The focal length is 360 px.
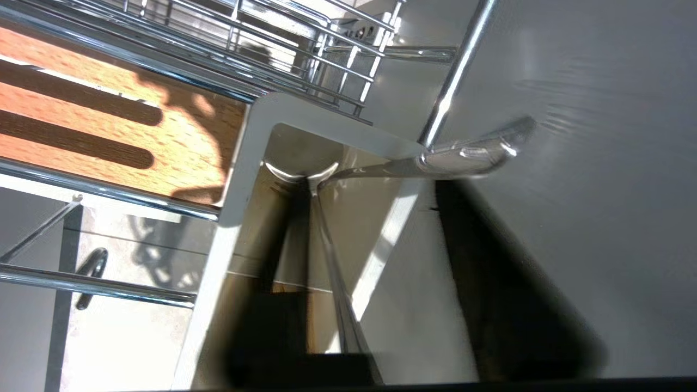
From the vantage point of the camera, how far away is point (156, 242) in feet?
2.478

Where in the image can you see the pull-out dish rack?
(179,49)

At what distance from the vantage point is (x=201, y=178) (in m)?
0.185

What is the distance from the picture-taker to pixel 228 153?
0.597ft

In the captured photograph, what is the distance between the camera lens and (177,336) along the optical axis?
84.3 centimetres

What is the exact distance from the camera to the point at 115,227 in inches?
28.93

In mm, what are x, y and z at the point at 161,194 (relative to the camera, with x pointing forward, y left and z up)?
(184, 96, 3)

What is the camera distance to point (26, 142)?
16.3 centimetres

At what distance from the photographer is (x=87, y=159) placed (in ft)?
0.557

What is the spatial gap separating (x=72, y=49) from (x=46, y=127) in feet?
0.125

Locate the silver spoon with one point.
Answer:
(468, 155)

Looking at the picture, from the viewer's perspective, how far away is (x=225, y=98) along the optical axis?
17.1 cm

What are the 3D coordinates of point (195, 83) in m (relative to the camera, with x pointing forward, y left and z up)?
(0.167, 0.071, 0.055)
